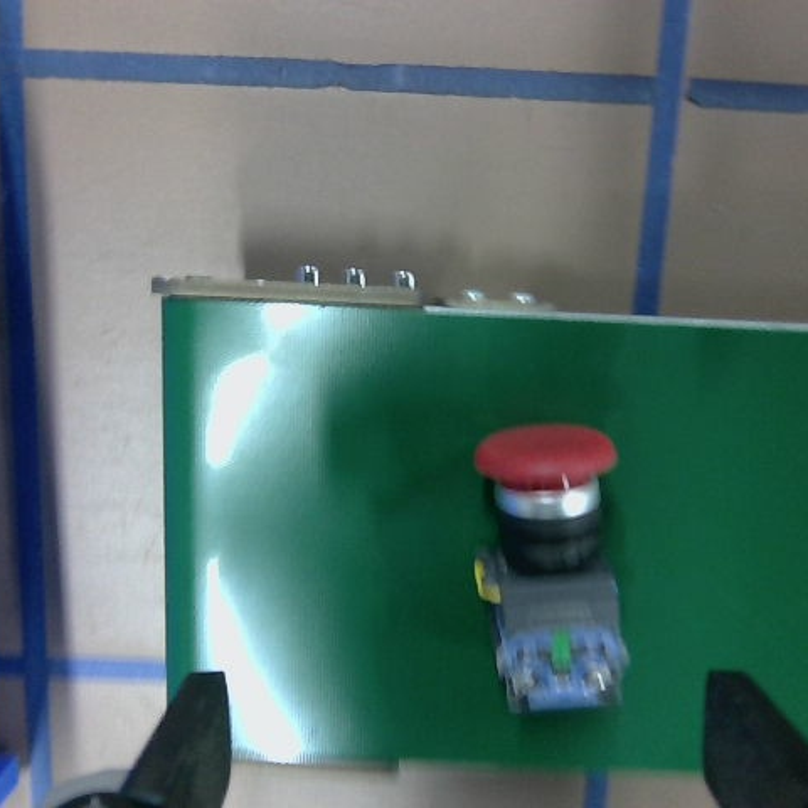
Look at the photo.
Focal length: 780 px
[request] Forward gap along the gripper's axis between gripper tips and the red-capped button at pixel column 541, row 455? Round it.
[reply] 8 cm
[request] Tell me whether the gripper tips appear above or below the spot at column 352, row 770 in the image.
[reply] above
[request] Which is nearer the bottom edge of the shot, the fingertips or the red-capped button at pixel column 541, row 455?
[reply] the fingertips
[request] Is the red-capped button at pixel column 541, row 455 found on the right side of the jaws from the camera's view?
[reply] yep
